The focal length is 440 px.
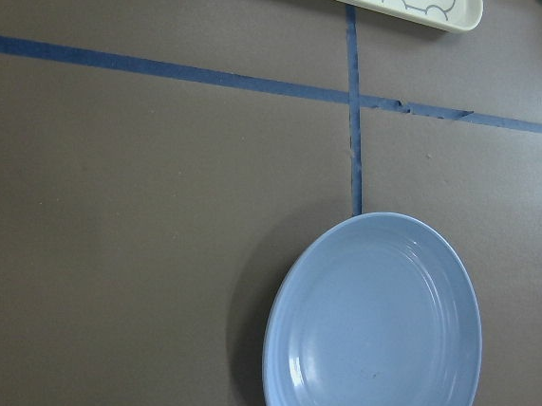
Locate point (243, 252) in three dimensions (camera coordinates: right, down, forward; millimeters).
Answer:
(-19, 34, 300)

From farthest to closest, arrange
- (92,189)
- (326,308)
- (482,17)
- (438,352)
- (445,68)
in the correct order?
(482,17) > (445,68) > (438,352) > (326,308) > (92,189)

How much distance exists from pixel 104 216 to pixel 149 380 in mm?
102

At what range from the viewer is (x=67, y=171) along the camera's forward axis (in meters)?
0.25

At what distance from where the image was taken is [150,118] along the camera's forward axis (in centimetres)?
27.7

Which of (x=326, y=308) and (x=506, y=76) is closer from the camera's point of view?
(x=326, y=308)

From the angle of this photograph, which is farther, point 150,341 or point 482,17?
point 482,17

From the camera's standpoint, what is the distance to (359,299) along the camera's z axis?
333 mm

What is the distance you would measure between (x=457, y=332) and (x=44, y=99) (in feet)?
1.15

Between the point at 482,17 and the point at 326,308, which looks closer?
the point at 326,308

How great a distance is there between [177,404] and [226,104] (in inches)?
7.69

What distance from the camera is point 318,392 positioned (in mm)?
307

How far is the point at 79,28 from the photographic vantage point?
0.856 feet

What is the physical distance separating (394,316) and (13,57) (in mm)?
312

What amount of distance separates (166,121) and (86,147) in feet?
0.17

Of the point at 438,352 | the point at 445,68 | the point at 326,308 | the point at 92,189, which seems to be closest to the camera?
the point at 92,189

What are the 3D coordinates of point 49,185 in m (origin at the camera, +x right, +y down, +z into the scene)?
(-0.125, -0.010, 0.248)

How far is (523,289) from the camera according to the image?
1.419ft

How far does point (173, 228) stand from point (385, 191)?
0.18 metres

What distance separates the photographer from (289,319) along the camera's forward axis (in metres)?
0.30

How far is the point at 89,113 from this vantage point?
26.1 cm

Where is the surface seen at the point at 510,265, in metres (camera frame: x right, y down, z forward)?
(0.230, 0.060, 0.426)

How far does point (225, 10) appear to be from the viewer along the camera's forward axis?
12.02 inches
